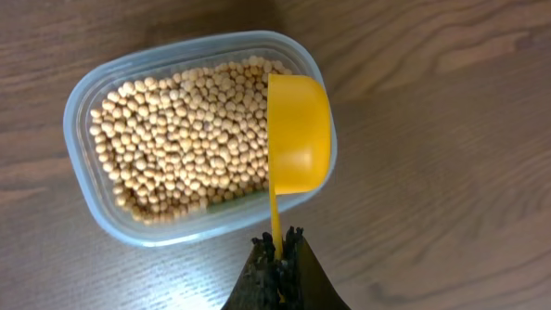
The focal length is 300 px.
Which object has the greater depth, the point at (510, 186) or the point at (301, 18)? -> The point at (510, 186)
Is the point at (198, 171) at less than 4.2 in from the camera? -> No
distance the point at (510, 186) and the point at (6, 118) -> About 18.8 in
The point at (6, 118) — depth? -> About 8.7 in
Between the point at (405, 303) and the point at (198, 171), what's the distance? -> About 10.0 in
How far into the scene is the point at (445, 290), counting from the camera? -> About 12.5 in
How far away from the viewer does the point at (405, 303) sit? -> About 12.1 in
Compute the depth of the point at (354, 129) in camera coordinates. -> About 11.2 in
